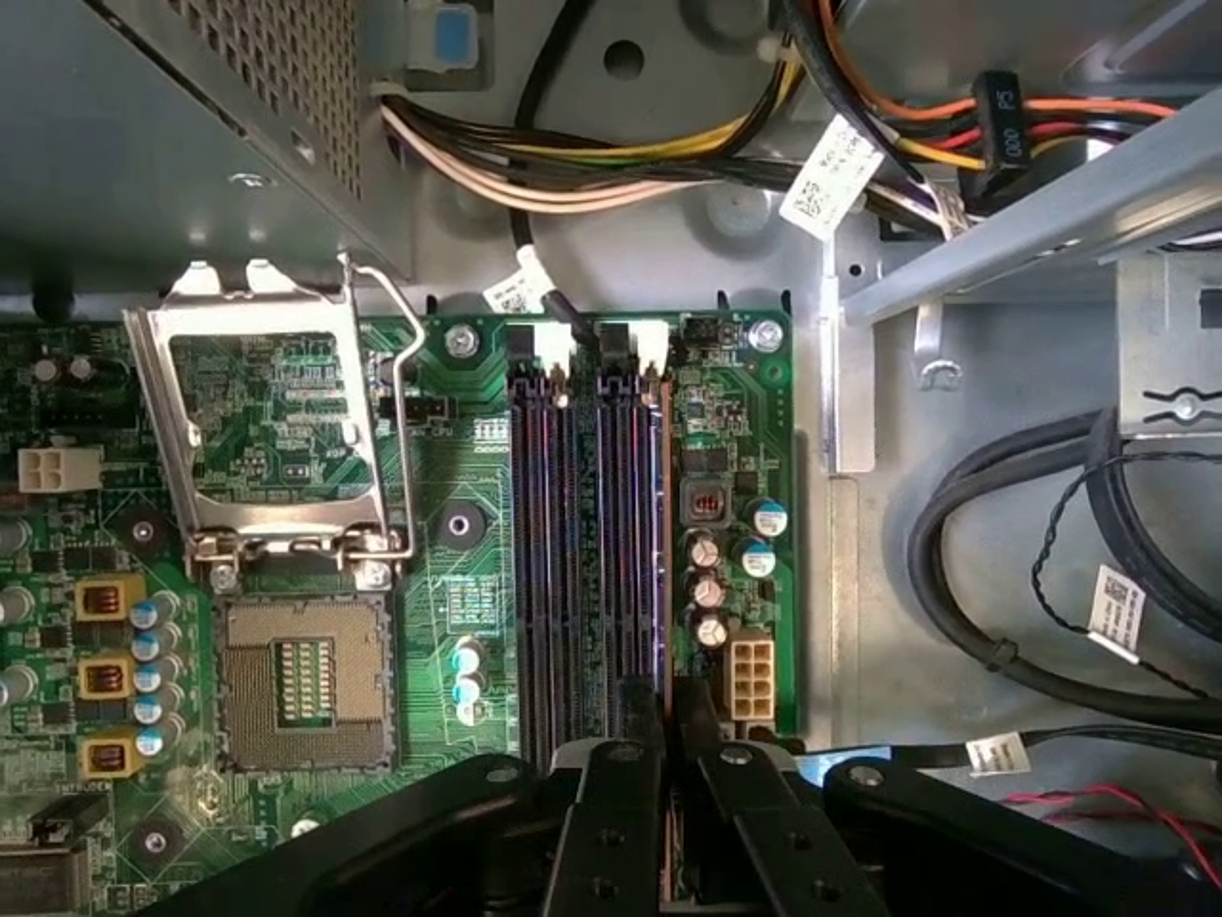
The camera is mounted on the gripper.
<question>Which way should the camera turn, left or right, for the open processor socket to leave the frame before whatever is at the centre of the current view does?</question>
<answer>Right.</answer>
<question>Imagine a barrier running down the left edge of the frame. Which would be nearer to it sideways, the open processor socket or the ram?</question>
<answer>The open processor socket.</answer>
